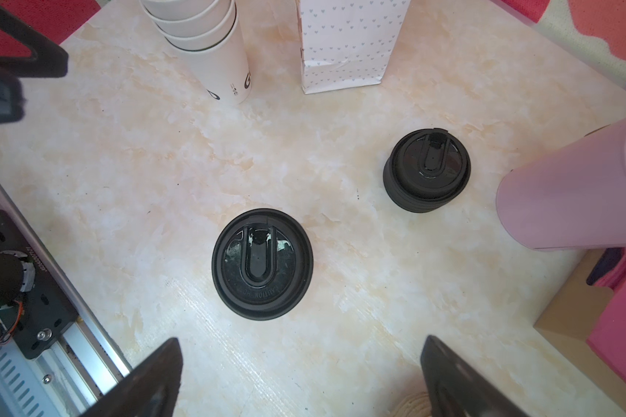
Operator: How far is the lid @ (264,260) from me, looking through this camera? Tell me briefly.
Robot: The z-distance from the camera to the lid @ (264,260) is 7.9 in.
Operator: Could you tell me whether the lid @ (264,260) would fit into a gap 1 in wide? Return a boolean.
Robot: false
